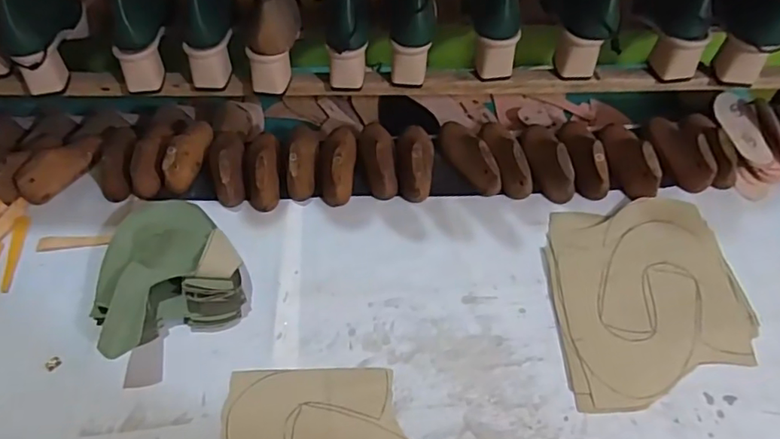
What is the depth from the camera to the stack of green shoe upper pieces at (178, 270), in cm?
67.5
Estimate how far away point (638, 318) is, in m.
0.637
